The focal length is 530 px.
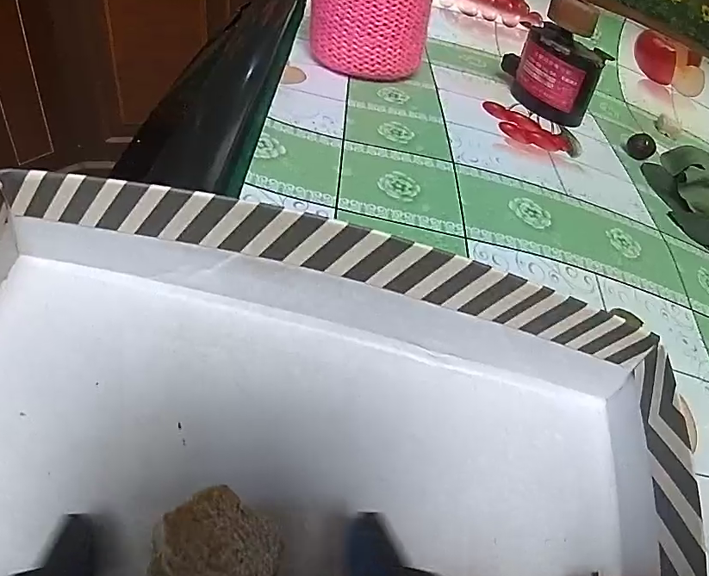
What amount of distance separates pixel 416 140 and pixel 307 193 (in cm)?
8.6

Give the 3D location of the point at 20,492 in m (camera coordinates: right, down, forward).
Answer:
(-0.082, 0.050, 0.106)

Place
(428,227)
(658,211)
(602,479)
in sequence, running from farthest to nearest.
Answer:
(658,211) > (428,227) > (602,479)

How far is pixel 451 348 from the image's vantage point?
169 millimetres

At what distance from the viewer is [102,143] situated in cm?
126.7

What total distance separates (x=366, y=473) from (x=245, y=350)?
50 millimetres

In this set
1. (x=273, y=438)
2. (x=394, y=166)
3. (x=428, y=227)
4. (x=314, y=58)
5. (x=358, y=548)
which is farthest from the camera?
(x=314, y=58)

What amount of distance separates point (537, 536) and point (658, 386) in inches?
2.60

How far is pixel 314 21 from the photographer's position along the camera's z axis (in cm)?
31.4

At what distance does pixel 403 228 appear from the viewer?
228 millimetres

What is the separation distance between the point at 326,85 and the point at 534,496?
25.9 cm

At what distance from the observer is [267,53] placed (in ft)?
1.068

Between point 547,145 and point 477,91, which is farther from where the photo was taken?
point 477,91

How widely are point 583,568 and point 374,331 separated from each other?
0.328ft

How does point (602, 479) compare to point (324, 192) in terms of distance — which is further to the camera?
point (324, 192)

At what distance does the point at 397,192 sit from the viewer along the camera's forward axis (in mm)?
245

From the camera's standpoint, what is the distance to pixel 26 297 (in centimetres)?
14.4

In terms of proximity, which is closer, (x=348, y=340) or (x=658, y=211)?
(x=348, y=340)

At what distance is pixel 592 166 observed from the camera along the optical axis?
316mm

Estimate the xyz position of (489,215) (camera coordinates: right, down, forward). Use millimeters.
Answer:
(65, -36, 248)

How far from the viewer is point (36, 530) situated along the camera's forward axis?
10.1 centimetres

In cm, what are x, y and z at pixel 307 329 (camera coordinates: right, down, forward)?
(-1.4, 1.3, 16.3)

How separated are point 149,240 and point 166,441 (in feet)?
0.196
